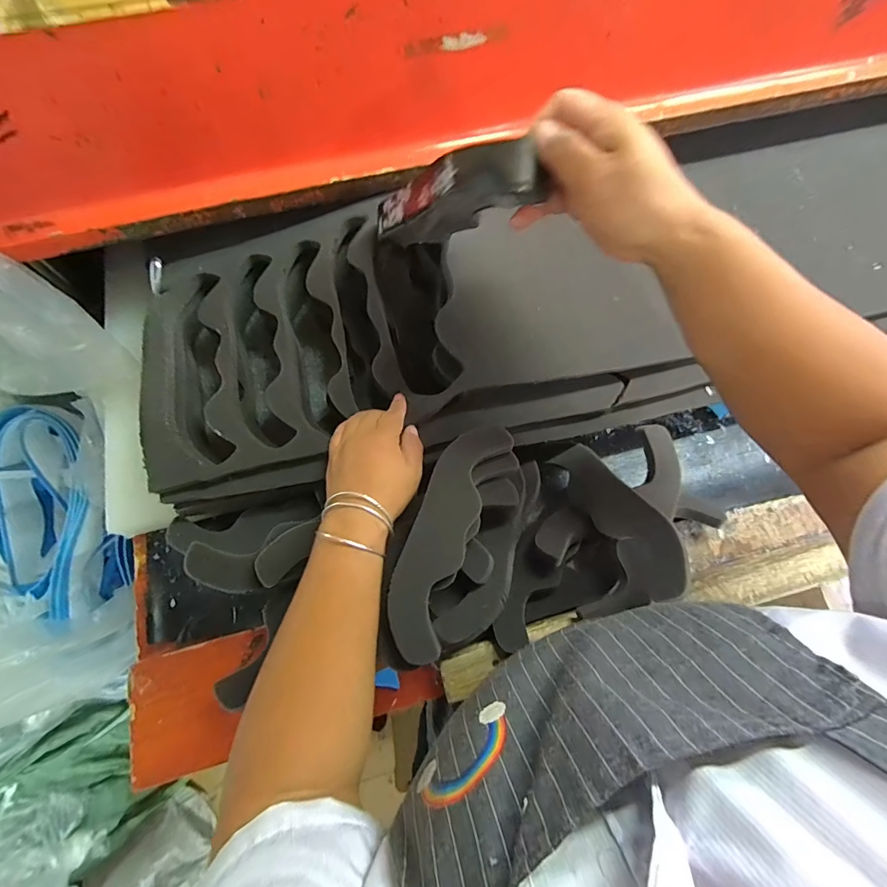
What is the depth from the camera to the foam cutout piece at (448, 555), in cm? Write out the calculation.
Edges: (501, 428), (407, 663)
Real span across the view: about 22.9 cm
Apparent span = sqrt((501 - 407)^2 + (663 - 428)^2) = 253 px
Focal length: about 420 px
Depth = focal length * real span / apparent span = 420 * 22.9 / 253 = 38.0 cm
